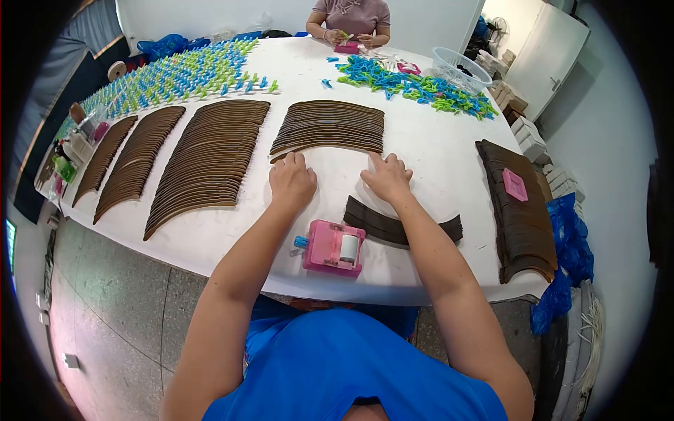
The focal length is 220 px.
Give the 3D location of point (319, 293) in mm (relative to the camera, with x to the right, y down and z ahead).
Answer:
(-36, 183, 462)

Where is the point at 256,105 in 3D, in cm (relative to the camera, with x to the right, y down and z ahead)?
(-25.2, -34.4, 59.2)

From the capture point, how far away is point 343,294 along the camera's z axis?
45.9 centimetres

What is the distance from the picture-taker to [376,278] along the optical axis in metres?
0.430

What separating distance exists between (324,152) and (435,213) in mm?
324

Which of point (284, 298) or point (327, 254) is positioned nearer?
point (327, 254)

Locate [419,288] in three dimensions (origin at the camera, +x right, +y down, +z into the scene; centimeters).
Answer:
(18.9, 17.0, 43.9)

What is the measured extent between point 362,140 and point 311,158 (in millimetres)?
151

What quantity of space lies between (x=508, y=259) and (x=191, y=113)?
42.49 inches

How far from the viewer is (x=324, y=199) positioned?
0.497 meters

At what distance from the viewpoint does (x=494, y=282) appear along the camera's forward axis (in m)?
0.434

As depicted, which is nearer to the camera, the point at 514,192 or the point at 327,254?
the point at 327,254

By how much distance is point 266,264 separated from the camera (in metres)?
0.356

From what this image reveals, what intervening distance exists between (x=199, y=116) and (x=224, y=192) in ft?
1.144

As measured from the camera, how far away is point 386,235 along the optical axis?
1.514 feet

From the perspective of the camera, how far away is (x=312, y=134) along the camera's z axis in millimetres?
557

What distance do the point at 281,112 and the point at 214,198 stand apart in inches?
12.84

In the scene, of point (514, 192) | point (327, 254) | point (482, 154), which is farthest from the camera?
point (482, 154)

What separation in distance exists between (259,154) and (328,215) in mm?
245

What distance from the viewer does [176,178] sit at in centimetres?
46.6

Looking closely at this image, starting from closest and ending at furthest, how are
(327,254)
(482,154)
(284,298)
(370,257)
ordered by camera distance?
(327,254), (370,257), (482,154), (284,298)

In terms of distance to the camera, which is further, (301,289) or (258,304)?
(258,304)

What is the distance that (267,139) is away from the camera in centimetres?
54.3
